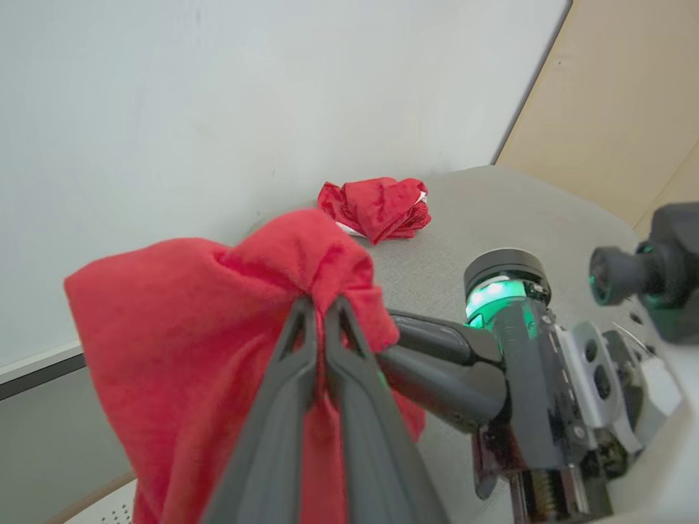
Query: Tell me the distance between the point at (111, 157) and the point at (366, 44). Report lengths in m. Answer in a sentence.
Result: In the real scene, the point at (111, 157) and the point at (366, 44) are separated by 0.57 m, point to point.
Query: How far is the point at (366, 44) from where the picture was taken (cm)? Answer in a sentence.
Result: The distance from the camera to the point at (366, 44) is 77 cm.
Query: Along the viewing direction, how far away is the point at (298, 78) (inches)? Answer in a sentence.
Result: The point at (298, 78) sits 27 in from the camera.
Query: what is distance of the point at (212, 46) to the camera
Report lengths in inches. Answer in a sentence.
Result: The camera sees the point at (212, 46) at a depth of 21 in.
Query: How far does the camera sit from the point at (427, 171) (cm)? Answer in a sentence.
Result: From the lens, the point at (427, 171) is about 131 cm away.
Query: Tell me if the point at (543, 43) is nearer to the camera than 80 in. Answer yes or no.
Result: Yes.
